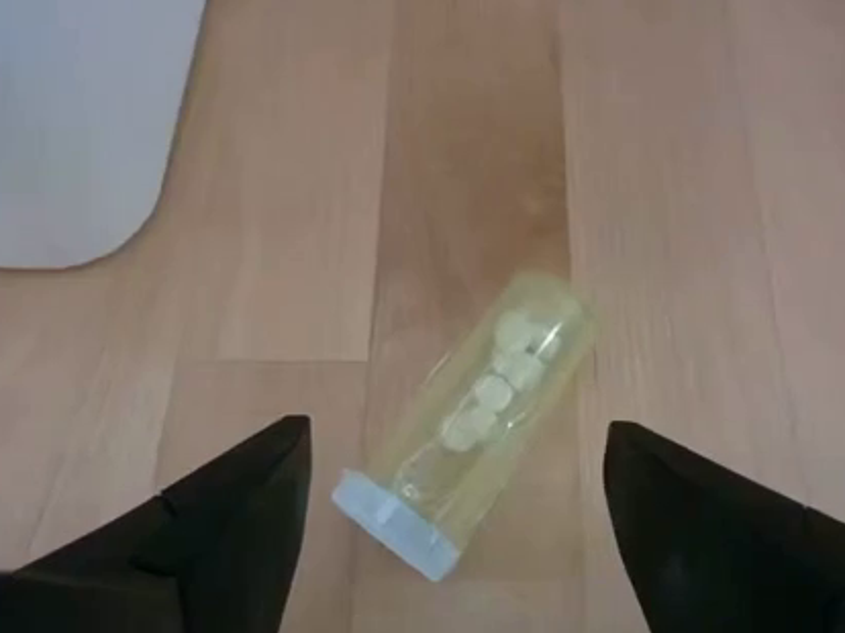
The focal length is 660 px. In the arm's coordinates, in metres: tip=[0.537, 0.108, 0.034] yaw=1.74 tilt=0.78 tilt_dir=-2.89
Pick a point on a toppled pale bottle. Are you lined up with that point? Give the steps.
Toppled pale bottle: pixel (484, 417)
Going straight down, the gripper lands at: (460, 490)
Error right in the image ≈ 0.006 m
Error up in the image ≈ 0.015 m
Image right, in the arm's axes = (cos(yaw), sin(yaw)) = (cos(1.74), sin(1.74)) = (-0.168, 0.986)
Image up, in the arm's axes = (-sin(yaw), cos(yaw)) = (-0.986, -0.168)
Move = error right × image right + error up × image up = 0.006 × (-0.168, 0.986) + 0.015 × (-0.986, -0.168) = (-0.016, 0.003) m
Target = tip + move = (0.537, 0.108) + (-0.016, 0.003) = (0.521, 0.111) m
Length of the move = √((-0.016)² + 0.003²) = 0.016 m
Lined up (within 0.02 m)? 0.016 < 0.02, so yes
